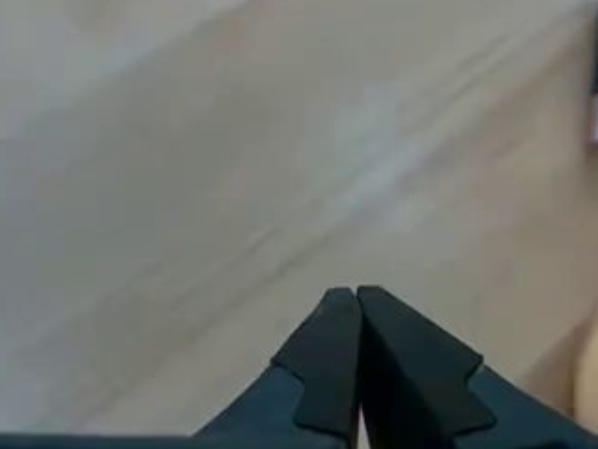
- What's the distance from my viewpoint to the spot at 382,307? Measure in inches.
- 3.7 in
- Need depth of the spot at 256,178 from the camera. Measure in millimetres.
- 164 mm
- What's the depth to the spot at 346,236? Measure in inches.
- 6.7 in
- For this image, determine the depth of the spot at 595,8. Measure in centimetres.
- 19.0 cm
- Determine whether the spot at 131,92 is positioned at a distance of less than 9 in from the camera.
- yes
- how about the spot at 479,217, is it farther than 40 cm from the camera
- no
